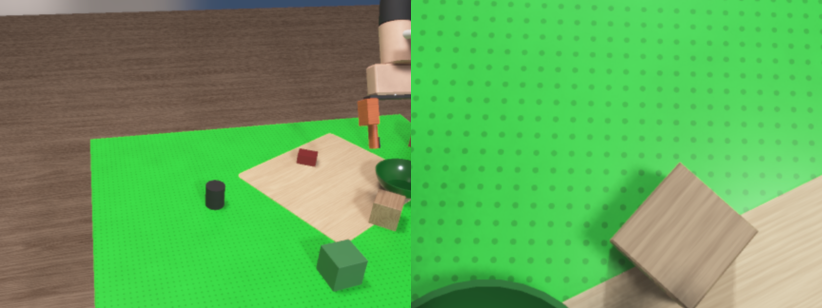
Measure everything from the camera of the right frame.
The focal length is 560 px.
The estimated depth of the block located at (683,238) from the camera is 0.235 metres.
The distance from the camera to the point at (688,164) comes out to 0.289 metres.
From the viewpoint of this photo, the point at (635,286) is 0.276 metres away.
